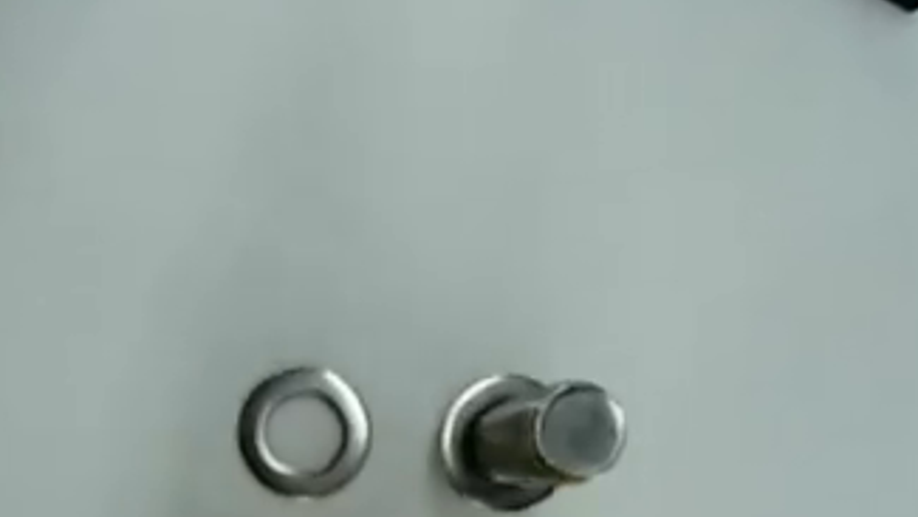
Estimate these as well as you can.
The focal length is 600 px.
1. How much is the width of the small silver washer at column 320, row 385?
roughly 1.4 inches
